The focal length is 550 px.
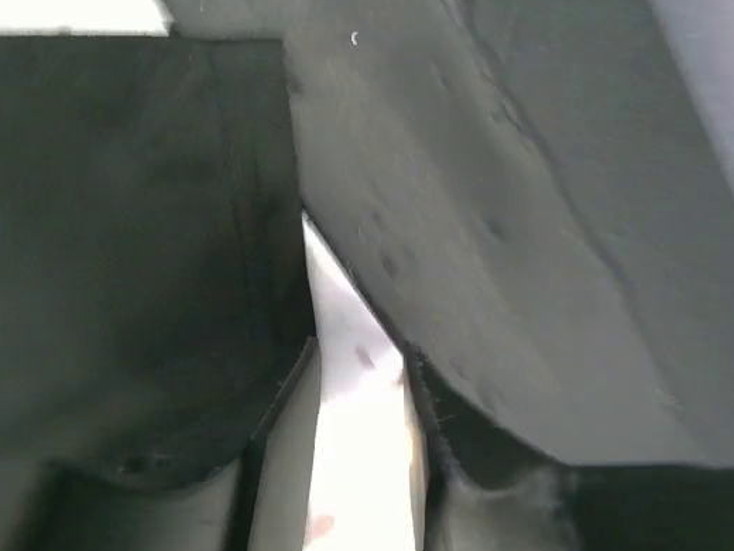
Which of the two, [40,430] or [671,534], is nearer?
[671,534]

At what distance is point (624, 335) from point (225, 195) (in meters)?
0.128

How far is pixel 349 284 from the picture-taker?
0.524 ft

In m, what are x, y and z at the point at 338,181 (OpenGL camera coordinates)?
(-0.008, 0.026, -0.151)

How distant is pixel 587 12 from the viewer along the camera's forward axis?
0.483ft

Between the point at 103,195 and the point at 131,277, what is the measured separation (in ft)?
0.074

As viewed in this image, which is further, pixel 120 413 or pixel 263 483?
pixel 120 413

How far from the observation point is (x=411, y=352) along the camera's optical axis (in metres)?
0.131

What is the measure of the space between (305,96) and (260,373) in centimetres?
7.9

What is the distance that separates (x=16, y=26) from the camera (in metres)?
0.135

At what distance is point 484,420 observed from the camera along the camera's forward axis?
0.091 meters

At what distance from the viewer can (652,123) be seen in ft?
0.513

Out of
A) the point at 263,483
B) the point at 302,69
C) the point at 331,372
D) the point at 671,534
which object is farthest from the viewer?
the point at 331,372

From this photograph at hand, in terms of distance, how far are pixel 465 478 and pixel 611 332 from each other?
0.125m

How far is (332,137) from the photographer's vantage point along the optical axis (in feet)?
0.485

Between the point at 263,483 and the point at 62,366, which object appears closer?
the point at 263,483

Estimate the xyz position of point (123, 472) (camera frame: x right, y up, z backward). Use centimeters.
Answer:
(-2.8, -2.3, -6.5)

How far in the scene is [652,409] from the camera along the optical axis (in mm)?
181

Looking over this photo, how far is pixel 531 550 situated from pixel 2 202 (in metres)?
0.152

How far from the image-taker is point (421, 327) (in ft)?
0.537

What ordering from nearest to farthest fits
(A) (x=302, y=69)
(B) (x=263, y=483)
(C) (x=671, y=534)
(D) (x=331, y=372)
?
(C) (x=671, y=534) → (B) (x=263, y=483) → (A) (x=302, y=69) → (D) (x=331, y=372)

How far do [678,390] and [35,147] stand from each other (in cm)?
20.3

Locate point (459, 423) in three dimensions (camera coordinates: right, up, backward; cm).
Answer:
(1.5, -2.4, -9.0)
